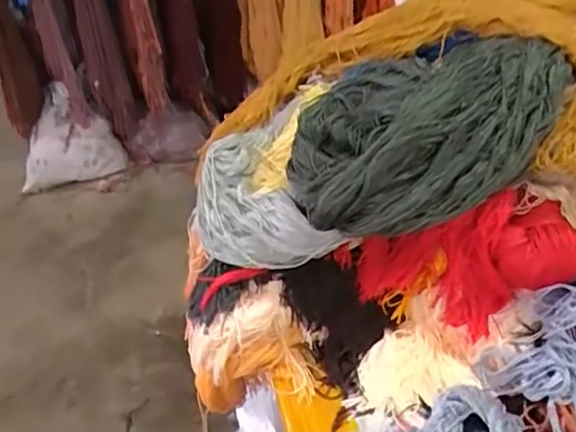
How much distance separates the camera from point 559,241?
0.522 m

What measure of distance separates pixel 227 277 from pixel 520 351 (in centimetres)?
28.1

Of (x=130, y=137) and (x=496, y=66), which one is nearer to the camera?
(x=496, y=66)

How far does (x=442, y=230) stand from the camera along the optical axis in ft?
1.733

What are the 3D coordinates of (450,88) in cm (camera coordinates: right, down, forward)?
(13.8, -10.8, 52.1)

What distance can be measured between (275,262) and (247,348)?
9.8cm

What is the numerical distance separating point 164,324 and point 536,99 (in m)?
1.363

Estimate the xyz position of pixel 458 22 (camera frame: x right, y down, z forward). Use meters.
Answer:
(0.164, -0.186, 0.594)

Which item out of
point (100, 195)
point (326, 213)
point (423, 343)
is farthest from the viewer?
point (100, 195)

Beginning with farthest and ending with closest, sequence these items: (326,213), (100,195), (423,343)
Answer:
(100,195)
(423,343)
(326,213)

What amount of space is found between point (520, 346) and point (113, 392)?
1.432 metres

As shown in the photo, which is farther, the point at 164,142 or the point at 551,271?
the point at 164,142

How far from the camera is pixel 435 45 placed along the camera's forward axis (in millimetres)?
597

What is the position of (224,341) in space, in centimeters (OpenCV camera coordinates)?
(-6.2, 12.2, 59.5)

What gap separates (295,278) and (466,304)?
0.161m

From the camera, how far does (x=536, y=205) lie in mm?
554

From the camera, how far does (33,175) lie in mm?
2701

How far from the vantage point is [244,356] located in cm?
60.1

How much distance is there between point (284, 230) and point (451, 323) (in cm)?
18.5

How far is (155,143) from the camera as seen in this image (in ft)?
8.623

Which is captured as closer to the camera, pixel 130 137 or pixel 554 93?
pixel 554 93

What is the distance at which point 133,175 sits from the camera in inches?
101.11

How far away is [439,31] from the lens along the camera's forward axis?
0.602 meters
